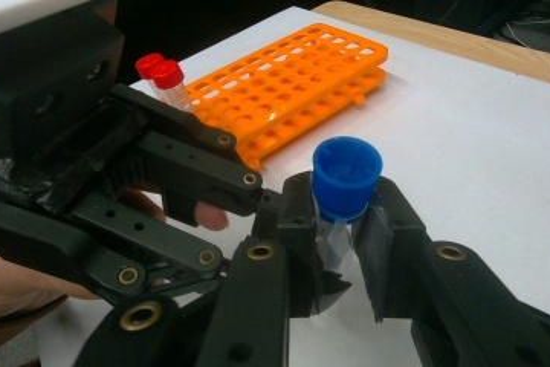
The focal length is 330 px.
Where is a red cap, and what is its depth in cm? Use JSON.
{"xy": [167, 75], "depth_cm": 22.8}
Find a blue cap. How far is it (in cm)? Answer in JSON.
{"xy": [347, 162], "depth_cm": 7.7}
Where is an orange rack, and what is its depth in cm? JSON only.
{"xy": [269, 95], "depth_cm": 32.1}
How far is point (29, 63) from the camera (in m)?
0.092
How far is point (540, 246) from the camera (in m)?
0.229
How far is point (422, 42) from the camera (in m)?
0.477
